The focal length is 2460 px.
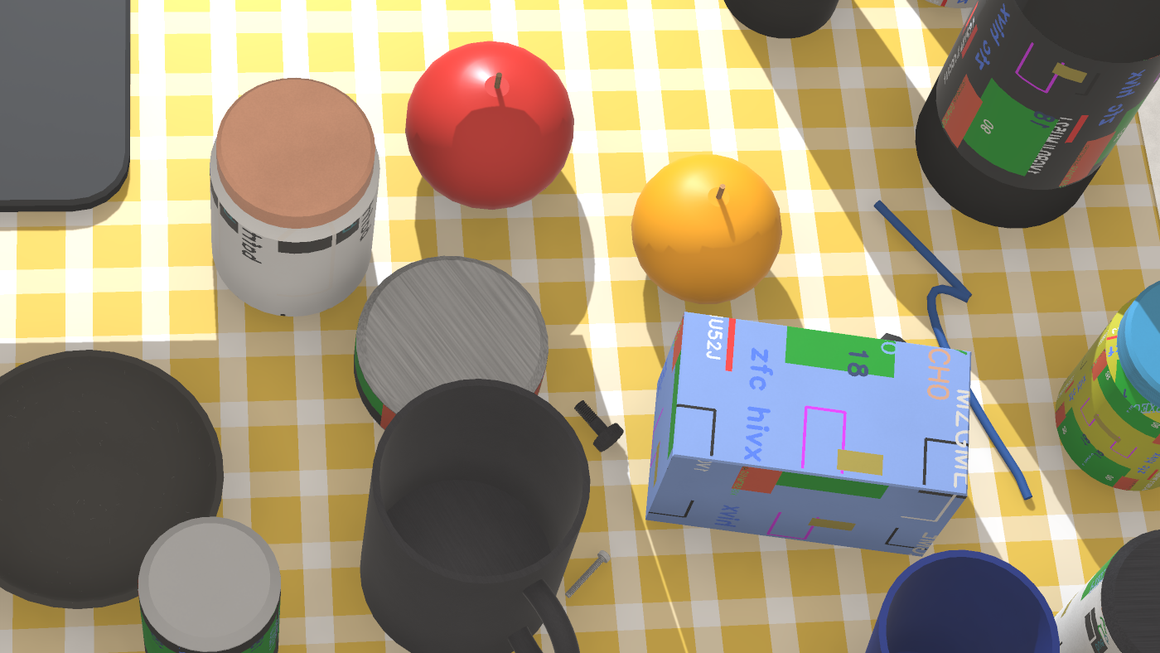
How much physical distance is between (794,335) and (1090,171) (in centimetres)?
18.9

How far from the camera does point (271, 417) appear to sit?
1.093 m

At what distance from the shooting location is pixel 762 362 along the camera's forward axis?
1.047 m

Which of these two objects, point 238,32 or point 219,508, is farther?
point 238,32

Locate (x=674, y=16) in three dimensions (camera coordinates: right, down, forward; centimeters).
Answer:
(4.6, -15.2, 120.7)

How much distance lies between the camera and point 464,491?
1085 mm

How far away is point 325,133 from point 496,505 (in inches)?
7.10

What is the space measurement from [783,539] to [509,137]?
8.52 inches

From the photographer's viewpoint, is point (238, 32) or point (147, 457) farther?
point (238, 32)

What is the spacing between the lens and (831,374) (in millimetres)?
1049

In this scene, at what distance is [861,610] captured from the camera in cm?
109.0

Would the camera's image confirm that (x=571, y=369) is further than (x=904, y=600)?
Yes

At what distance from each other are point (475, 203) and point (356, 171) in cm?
9.3

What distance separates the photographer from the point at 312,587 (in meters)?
1.063

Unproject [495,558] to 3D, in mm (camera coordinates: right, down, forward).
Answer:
(-37, 101, 1074)

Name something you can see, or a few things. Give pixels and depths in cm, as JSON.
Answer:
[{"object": "box", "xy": [809, 435], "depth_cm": 103.6}, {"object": "bowl", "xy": [96, 474], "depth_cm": 106.8}]

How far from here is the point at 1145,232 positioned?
1.189 m

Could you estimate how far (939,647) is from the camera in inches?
42.17
